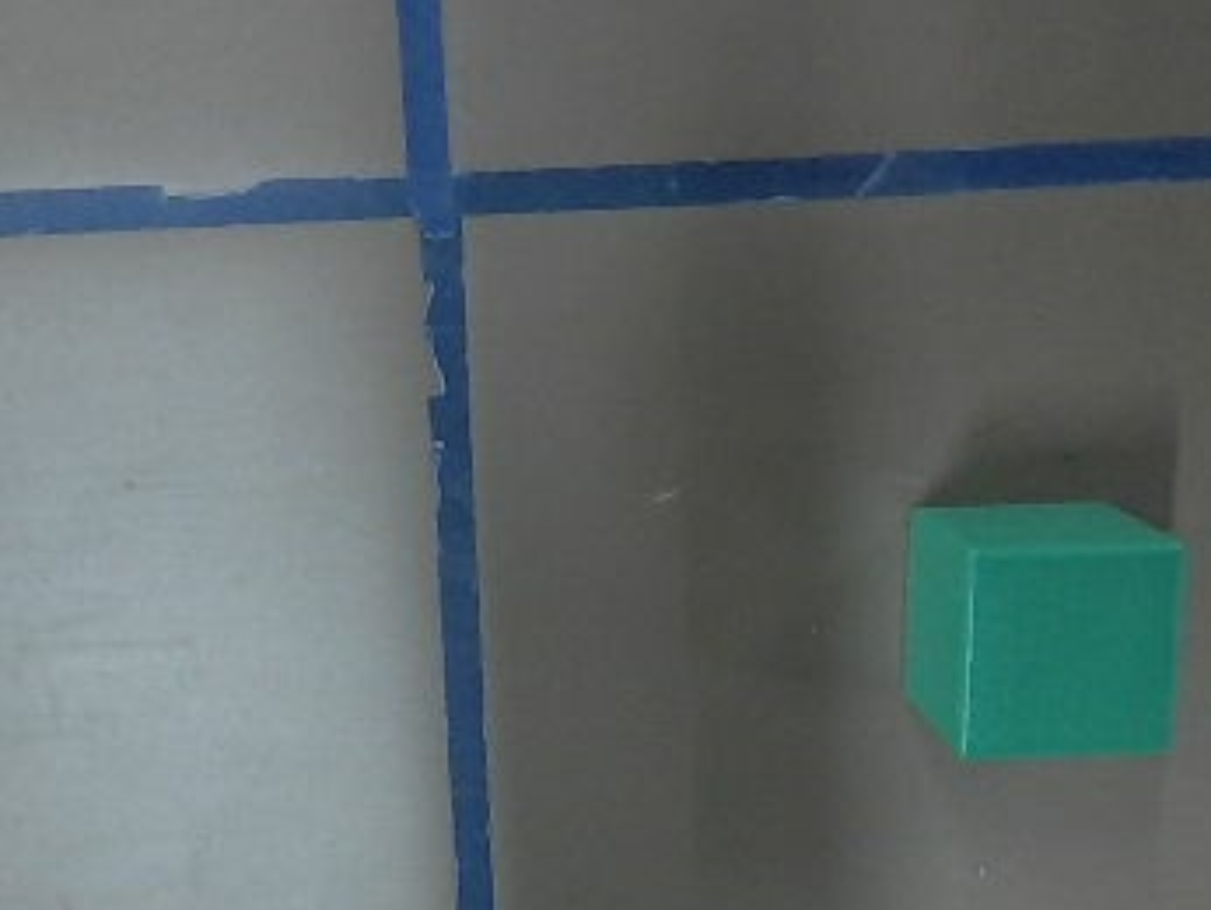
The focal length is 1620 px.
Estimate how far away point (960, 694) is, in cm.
37.8
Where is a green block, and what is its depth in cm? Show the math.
Position in the image: (1044, 607)
Edge pixels: (908, 631), (1181, 631)
Size in the image = 1181 - 908 = 273 px
Real size ≈ 6.3 cm
Distance from the camera = focal length * real size / size in the image = 1620 * 6.3 / 273 = 37.4 cm
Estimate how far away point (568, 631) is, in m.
0.411
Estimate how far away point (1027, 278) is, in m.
0.390
